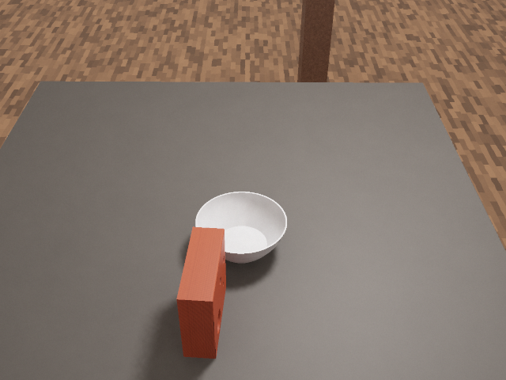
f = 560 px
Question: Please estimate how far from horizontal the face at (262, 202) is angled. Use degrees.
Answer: 70

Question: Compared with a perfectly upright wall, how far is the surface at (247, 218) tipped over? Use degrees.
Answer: 38

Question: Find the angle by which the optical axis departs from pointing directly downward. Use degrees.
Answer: 51

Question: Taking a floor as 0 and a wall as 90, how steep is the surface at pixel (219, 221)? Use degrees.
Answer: 54

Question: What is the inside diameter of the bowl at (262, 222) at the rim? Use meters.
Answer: 0.100

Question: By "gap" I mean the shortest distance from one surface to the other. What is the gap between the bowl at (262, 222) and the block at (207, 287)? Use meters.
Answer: 0.012

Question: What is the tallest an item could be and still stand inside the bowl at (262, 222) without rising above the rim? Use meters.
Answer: 0.036

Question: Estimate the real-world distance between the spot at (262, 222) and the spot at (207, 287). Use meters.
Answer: 0.187

